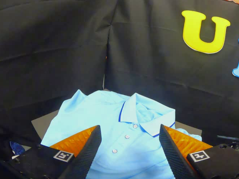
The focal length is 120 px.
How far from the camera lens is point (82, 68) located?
2.339ft

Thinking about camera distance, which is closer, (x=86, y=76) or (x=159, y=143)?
(x=159, y=143)

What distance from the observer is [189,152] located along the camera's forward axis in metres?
0.075

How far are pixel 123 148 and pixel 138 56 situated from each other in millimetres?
655

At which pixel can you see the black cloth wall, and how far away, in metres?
(43, 37), 0.467 metres

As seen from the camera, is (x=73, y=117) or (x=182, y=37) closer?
(x=73, y=117)

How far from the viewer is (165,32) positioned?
0.593 meters

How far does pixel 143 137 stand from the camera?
8.45 inches

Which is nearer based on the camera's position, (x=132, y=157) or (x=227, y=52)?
(x=132, y=157)

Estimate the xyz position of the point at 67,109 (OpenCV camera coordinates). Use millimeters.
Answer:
(-133, 62, 270)

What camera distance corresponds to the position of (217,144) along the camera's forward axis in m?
0.588

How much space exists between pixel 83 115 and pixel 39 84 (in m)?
0.513

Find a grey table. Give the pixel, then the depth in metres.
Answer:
(41,123), 0.243 metres

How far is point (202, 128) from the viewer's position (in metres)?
0.662

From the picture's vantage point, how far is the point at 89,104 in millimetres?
296

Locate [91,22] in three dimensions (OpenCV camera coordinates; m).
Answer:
(-0.197, -0.479, 0.604)

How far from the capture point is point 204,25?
1.474 feet

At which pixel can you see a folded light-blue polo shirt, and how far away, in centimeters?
[123, 148], 19.6 centimeters

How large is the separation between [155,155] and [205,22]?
80.3 centimetres

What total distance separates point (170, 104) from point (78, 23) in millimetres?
874
